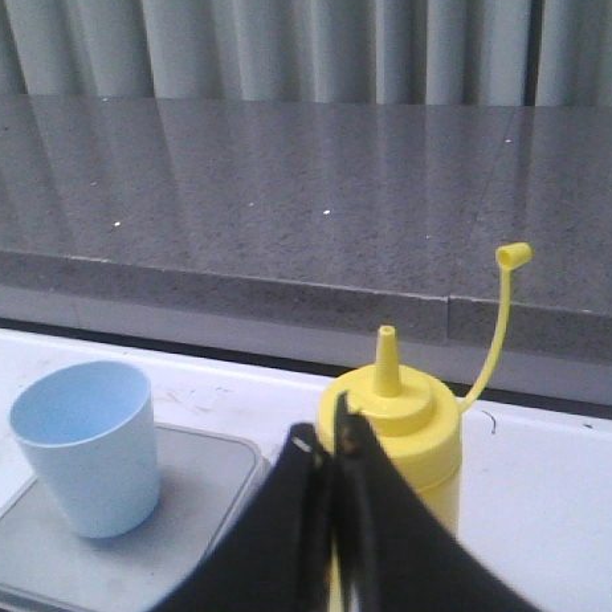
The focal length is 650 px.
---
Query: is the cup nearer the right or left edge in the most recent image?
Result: left
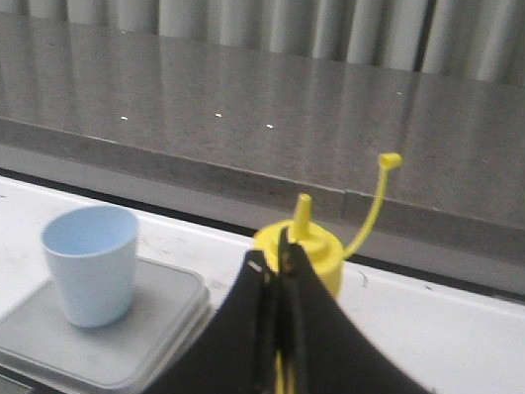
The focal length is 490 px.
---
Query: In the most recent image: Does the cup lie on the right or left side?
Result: left
